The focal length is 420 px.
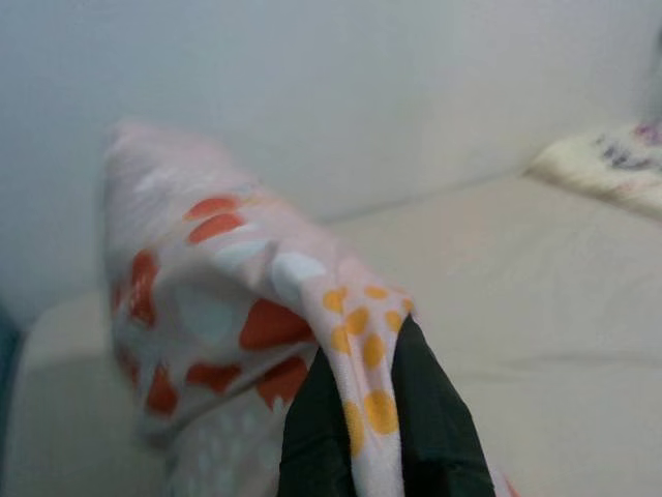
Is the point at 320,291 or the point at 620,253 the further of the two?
the point at 620,253

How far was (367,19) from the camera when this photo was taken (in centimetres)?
79.1

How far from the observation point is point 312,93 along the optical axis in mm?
807

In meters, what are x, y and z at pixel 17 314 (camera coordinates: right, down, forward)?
(-0.562, 0.111, 0.746)

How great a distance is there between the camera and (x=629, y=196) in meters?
0.988

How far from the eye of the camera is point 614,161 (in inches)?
43.73

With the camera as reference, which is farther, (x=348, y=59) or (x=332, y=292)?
(x=348, y=59)

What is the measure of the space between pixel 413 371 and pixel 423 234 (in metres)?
0.837

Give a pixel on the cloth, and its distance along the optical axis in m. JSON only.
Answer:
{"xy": [207, 300], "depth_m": 0.144}

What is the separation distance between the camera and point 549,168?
109.2 cm

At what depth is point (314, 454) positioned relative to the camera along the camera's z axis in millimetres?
62

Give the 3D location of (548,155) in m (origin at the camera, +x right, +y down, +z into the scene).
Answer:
(0.559, -0.252, 1.144)

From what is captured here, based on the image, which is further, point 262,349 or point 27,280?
point 27,280

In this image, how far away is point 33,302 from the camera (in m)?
0.762

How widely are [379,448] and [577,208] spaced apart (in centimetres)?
105.5

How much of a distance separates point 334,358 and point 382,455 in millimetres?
16

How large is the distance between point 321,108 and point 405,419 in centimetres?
81.6

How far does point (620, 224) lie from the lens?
90.6cm
